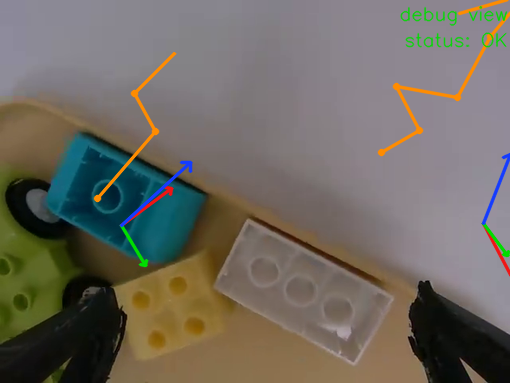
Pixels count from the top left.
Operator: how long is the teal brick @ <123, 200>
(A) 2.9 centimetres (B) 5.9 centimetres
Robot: (B) 5.9 centimetres
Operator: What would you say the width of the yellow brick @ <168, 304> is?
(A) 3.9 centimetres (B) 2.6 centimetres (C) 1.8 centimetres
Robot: (A) 3.9 centimetres
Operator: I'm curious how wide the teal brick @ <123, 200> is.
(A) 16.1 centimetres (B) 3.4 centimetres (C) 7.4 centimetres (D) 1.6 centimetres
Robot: (B) 3.4 centimetres
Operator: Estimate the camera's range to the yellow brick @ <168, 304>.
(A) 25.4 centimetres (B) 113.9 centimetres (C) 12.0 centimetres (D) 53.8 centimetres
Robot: (C) 12.0 centimetres
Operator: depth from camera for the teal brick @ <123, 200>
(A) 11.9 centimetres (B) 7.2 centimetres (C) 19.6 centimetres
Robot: (A) 11.9 centimetres
